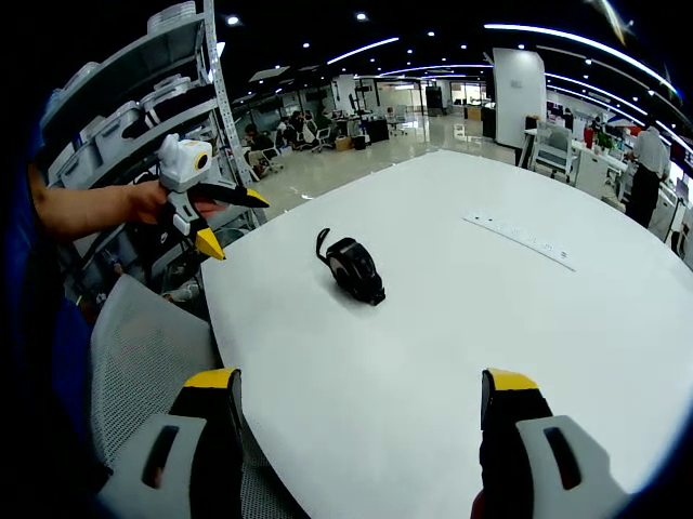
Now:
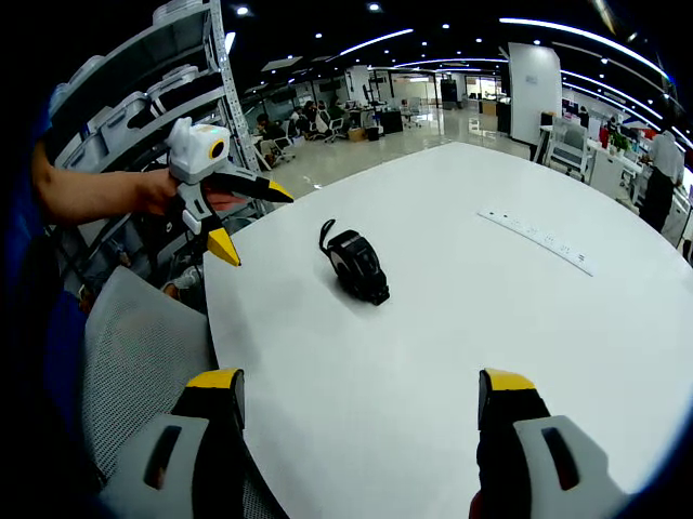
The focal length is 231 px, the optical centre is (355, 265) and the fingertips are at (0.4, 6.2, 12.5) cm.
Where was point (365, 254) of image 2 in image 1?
[362, 259]
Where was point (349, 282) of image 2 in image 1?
[348, 285]
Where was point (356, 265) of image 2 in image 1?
[355, 269]
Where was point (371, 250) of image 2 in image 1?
[368, 255]
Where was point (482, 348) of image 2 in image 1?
[477, 348]
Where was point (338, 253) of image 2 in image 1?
[337, 259]
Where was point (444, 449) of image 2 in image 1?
[443, 448]
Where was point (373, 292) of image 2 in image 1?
[370, 294]
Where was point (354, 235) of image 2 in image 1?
[351, 242]
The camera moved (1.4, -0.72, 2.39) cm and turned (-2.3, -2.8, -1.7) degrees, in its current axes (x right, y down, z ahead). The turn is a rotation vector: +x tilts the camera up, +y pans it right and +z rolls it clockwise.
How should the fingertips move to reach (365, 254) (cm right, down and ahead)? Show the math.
Match in image 1: (362, 259)
Lens distortion: small
With the camera's turn undone = (362, 259) rotated by (2.3, 2.8, 1.7) degrees = (374, 250)
Disparity in x = 374 - 365 = 9 px, too small to triangulate
Estimated depth ~ 30.2 cm
Right of the camera = (x - centre x) * depth / focal length = (365 - 355) * 30.2 / 231 = 1.3 cm
Down from the camera = (y - centre y) * depth / focal length = (254 - 265) * 30.2 / 231 = -1.4 cm
Offset = (right, down, depth) - fingertips = (1.3, -1.4, 30.2) - (0.4, 6.2, 12.5) = (0.9, -7.6, 17.7) cm
If I closed now, would that point be between the fingertips? no
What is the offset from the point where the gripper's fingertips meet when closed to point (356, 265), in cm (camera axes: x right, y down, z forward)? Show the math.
Match in image 1: (355, 269)
Lens distortion: small
With the camera's turn undone = (355, 269) rotated by (2.3, 2.8, 1.7) degrees = (366, 260)
Disparity in x = 366 - 356 = 10 px
Pixels from centre = 366 - 355 = 11 px
Depth = (focal length * move right - pixels from centre * move ahead) / disparity = (231 * 1.4 - 11 * 2.39) / 10 = (323.4 - 26.29) / 10 = 297.11 / 10 = 29.7 cm
Right of the camera = (x - centre x) * depth / focal length = (356 - 355) * 29.7 / 231 = 0.1 cm
Down from the camera = (y - centre y) * depth / focal length = (265 - 265) * 29.7 / 231 = 0.0 cm
Offset = (right, down, depth) - fingertips = (0.1, 0.0, 29.7) - (0.4, 6.2, 12.5) = (-0.3, -6.2, 17.2) cm
If I closed now, would that point be between the fingertips? no
